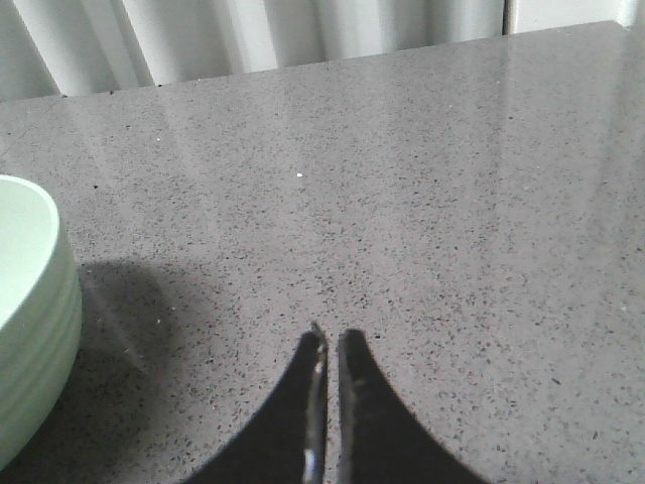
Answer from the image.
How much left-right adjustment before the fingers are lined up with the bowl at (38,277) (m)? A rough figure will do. Left 0.11 metres.
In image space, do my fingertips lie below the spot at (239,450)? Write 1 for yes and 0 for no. 0.
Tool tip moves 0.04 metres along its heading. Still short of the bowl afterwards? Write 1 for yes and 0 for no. 1
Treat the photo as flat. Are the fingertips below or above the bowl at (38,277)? Below.
